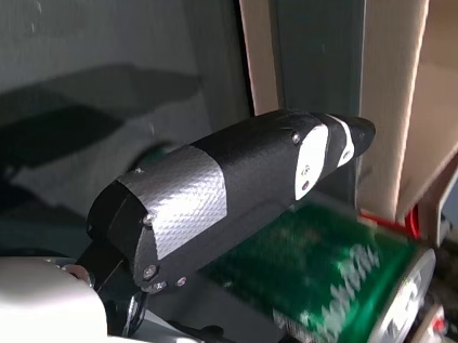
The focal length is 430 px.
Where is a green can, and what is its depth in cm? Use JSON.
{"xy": [342, 281], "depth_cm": 14.6}
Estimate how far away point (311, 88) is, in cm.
21.7
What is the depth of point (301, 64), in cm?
21.1
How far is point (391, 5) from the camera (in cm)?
16.6
